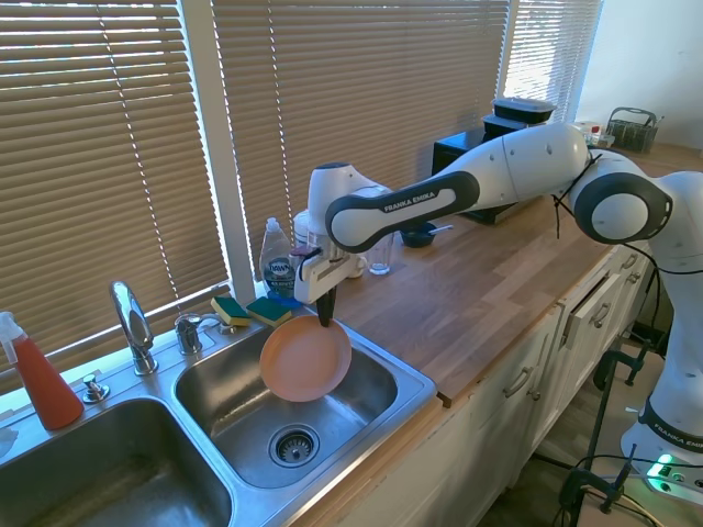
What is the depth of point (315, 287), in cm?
85.9
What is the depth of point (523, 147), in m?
0.68
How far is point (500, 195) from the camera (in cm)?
70.8
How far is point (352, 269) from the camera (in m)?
0.99
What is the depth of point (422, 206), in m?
0.70
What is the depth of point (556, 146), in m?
0.66
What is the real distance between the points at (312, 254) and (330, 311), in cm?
16.8
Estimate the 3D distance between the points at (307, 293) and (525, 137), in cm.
46.3
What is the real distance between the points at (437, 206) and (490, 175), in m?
0.10
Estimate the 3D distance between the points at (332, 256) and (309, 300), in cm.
9.7
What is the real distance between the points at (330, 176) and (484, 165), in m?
0.28
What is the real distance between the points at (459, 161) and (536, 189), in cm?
12.7
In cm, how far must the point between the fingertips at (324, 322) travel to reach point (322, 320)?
1.3
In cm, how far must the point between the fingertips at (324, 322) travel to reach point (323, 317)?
2.0
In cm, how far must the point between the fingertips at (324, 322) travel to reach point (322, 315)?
2.5
